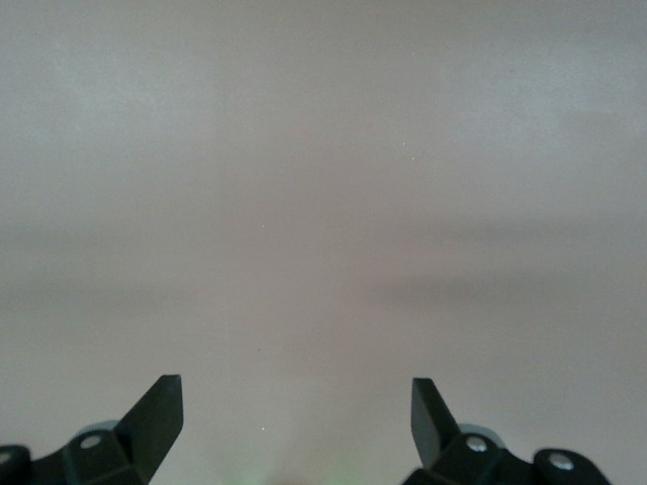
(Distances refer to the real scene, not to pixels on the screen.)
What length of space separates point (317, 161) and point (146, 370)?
40.9 cm

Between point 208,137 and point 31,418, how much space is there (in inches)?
20.75

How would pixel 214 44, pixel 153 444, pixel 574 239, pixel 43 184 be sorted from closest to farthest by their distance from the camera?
pixel 153 444 < pixel 214 44 < pixel 43 184 < pixel 574 239

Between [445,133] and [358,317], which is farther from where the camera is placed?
[358,317]

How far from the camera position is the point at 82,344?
22.88 inches

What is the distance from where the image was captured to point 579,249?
0.56 m

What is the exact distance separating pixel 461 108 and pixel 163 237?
43.9cm

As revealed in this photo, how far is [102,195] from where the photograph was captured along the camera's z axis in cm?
52.7

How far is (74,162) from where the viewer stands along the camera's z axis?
51.5cm

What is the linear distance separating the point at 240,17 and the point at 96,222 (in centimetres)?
33.2

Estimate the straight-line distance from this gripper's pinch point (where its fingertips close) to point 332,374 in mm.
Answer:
461

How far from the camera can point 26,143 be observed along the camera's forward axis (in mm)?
507

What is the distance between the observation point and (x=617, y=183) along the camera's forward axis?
1.759 feet

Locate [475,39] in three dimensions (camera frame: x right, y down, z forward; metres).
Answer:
(0.188, -0.257, 0.488)

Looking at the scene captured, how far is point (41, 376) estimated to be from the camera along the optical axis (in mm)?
592

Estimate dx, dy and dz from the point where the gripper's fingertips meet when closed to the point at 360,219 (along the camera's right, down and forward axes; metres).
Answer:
(0.058, -0.093, 0.379)

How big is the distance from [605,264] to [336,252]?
1.289ft

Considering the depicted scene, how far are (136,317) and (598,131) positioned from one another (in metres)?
0.70

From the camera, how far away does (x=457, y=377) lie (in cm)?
60.7

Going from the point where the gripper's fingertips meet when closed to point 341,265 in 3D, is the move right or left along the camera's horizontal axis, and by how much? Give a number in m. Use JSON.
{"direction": "right", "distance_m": 0.032}

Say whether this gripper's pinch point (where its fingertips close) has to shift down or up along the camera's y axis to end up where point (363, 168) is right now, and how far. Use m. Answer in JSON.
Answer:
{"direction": "up", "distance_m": 0.162}

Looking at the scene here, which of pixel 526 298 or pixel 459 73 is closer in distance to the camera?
pixel 459 73

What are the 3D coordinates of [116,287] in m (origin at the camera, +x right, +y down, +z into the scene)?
(-0.302, 0.063, 0.560)

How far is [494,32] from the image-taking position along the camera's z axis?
0.49 meters

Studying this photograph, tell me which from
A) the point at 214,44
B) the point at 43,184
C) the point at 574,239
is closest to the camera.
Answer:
the point at 214,44

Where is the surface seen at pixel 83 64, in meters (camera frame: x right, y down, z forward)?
(-0.304, -0.226, 0.485)

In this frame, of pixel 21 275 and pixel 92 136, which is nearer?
pixel 92 136
